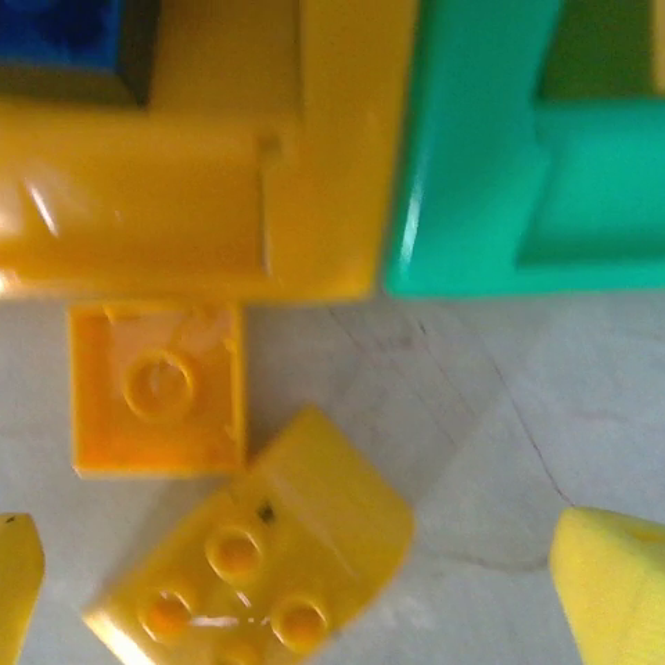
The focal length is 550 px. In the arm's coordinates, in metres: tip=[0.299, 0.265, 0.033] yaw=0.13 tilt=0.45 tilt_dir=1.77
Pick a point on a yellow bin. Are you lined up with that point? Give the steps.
Yellow bin: pixel (126, 208)
Spot straight below the gripper: (294, 538)
Gap right in the picture ≈ -0.020 m
Gap up in the picture ≈ 0.052 m
Picture right, in the arm's axes = (cos(yaw), sin(yaw)) = (cos(0.13), sin(0.13)) = (0.992, 0.130)
Picture up, in the arm's axes = (-sin(yaw), cos(yaw)) = (-0.130, 0.992)
Move = gap right * picture right + gap up * picture up = -0.020 * (0.992, 0.130) + 0.052 * (-0.130, 0.992) = (-0.027, 0.049) m
Goal = tip + move = (0.299, 0.265) + (-0.027, 0.049) = (0.272, 0.314) m
Distance to move = sqrt((-0.027)^2 + 0.049^2) = 0.056 m
Lined up (within 0.02 m)? 0.056 >= 0.02, so no
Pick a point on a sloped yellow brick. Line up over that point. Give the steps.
Sloped yellow brick: pixel (258, 561)
Spot straight below the gripper: (294, 538)
Gap right in the picture ≈ -0.006 m
Gap up in the picture ≈ -0.003 m
Picture right, in the arm's axes = (cos(yaw), sin(yaw)) = (cos(0.13), sin(0.13)) = (0.992, 0.130)
Picture up, in the arm's axes = (-sin(yaw), cos(yaw)) = (-0.130, 0.992)
Move = gap right * picture right + gap up * picture up = -0.006 * (0.992, 0.130) + (-0.003) * (-0.130, 0.992) = (-0.006, -0.004) m
Goal = tip + move = (0.299, 0.265) + (-0.006, -0.004) = (0.293, 0.261) m
Distance to move = sqrt((-0.006)^2 + (-0.004)^2) = 0.007 m
Lined up before the move (within 0.02 m)? 0.007 < 0.02, so yes
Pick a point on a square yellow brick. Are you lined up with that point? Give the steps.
Square yellow brick: pixel (157, 391)
Spot straight below the gripper: (294, 538)
Gap right in the picture ≈ -0.026 m
Gap up in the picture ≈ 0.025 m
Picture right, in the arm's axes = (cos(yaw), sin(yaw)) = (cos(0.13), sin(0.13)) = (0.992, 0.130)
Picture up, in the arm's axes = (-sin(yaw), cos(yaw)) = (-0.130, 0.992)
Move = gap right * picture right + gap up * picture up = -0.026 * (0.992, 0.130) + 0.025 * (-0.130, 0.992) = (-0.029, 0.021) m
Goal = tip + move = (0.299, 0.265) + (-0.029, 0.021) = (0.270, 0.286) m
Distance to move = sqrt((-0.029)^2 + 0.021^2) = 0.036 m
Lined up (within 0.02 m)? 0.036 >= 0.02, so no
